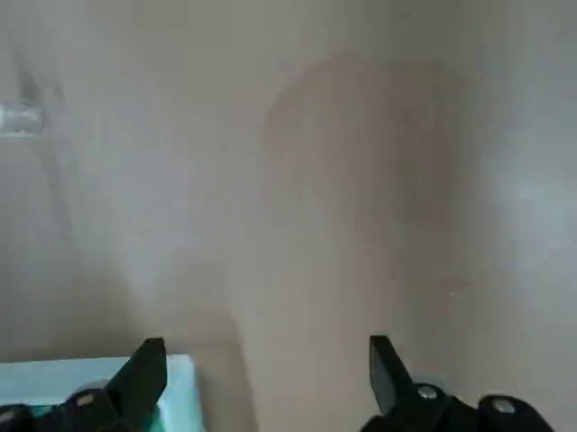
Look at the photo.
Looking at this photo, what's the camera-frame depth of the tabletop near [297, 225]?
The depth is 41.6 centimeters.
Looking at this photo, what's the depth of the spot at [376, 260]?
The depth is 41.6 centimeters.
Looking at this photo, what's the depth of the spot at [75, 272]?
The depth is 45.7 centimeters.
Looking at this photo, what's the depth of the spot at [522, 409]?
The depth is 8.7 centimeters.
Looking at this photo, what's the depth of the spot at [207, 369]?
The depth is 46.8 centimeters.
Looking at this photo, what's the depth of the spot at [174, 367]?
The depth is 44.3 centimeters.
